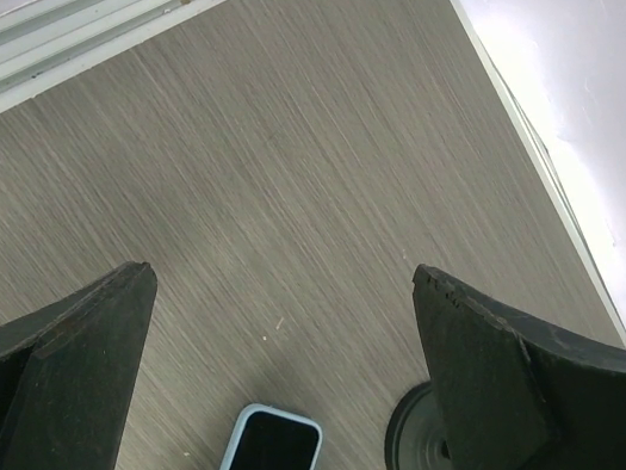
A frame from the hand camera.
| forward distance from the fingertips along the gripper's pointing direction to the phone at pixel (274, 445) | 1.6 centimeters |
| sideways move to the phone at pixel (274, 445) | 1.1 centimeters to the left |
